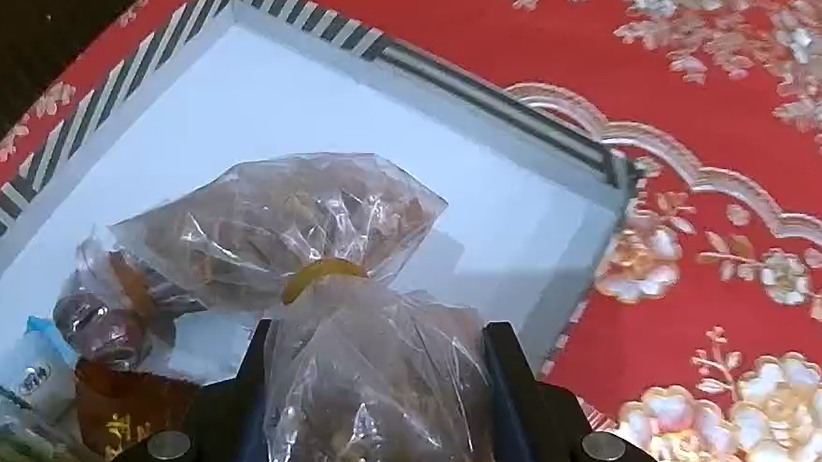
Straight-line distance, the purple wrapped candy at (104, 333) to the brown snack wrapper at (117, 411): 0.033 m.
